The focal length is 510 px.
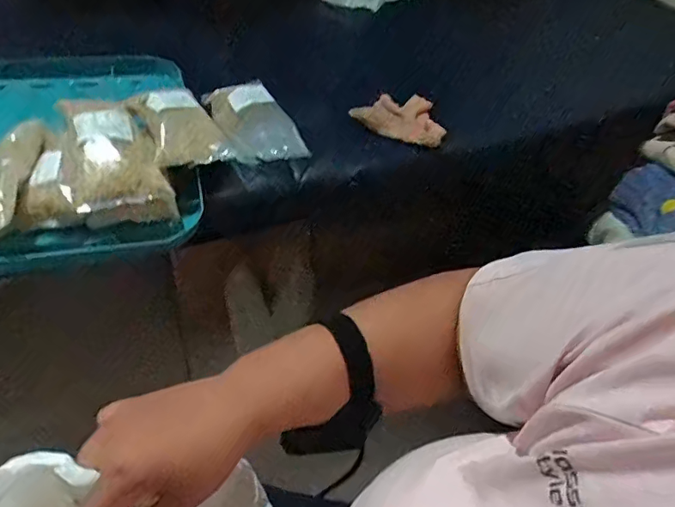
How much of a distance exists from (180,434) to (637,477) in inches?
10.73

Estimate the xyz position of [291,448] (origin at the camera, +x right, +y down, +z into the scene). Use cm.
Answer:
(-3.9, 16.4, 42.7)

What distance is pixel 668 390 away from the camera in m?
0.209

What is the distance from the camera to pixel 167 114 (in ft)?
1.901

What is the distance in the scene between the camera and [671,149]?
2.620ft

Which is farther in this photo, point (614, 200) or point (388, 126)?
point (614, 200)

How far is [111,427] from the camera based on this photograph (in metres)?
0.352

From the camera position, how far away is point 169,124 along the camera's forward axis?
56.4 centimetres

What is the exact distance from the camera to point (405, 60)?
1142 mm

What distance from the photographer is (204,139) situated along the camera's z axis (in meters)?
0.605

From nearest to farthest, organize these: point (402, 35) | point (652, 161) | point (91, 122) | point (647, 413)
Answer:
1. point (647, 413)
2. point (91, 122)
3. point (652, 161)
4. point (402, 35)

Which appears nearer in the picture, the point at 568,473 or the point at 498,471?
the point at 568,473

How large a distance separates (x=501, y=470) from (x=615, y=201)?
700 mm

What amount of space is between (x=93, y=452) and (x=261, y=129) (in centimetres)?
43.2

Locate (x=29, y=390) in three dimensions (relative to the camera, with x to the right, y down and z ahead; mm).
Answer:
(-662, 295, 1092)

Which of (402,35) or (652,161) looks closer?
(652,161)

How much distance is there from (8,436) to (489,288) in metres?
1.186

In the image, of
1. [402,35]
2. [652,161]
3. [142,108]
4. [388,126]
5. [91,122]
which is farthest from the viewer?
[402,35]

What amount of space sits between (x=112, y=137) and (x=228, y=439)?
34.2 centimetres

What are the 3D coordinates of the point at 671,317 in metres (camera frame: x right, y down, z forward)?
(0.145, 0.028, 0.220)

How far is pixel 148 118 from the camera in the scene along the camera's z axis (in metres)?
0.594

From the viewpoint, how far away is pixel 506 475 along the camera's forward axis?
0.273m
